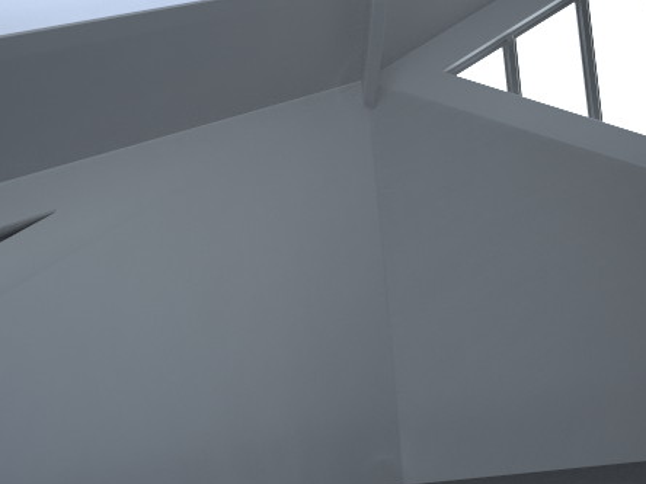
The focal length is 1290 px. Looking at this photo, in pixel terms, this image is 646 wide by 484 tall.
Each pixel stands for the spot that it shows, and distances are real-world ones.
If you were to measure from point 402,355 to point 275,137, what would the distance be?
3800mm

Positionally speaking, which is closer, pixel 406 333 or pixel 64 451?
pixel 64 451

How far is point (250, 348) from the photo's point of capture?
16.5 metres

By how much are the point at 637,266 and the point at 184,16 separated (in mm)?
8408

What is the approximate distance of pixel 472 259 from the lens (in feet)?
62.9

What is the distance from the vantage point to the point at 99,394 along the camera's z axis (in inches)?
572

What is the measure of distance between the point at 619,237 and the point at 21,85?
9.87 meters

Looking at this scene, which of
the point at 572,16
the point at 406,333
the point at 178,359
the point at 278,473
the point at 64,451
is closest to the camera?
the point at 64,451

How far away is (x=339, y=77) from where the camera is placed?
1869 cm

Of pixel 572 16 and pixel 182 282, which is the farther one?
pixel 572 16

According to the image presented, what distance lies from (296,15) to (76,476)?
21.5ft

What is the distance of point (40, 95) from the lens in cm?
1385

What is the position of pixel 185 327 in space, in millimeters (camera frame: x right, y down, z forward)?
(-1666, 1041, 15698)

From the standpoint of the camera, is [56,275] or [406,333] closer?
[56,275]

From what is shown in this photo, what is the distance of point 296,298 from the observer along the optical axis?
17.4m

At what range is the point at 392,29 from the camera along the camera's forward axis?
18.8 m

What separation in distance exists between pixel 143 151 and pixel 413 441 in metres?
6.05

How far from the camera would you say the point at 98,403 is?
14.5 m

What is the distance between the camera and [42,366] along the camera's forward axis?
45.9 ft

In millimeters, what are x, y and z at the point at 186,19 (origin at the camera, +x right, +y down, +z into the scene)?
(-1582, -2591, 15032)

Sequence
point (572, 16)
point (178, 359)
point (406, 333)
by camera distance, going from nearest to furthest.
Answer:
point (178, 359)
point (406, 333)
point (572, 16)

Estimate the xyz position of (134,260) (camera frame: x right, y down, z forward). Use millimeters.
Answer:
(-2215, 222, 15229)

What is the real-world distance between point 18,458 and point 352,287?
6203mm
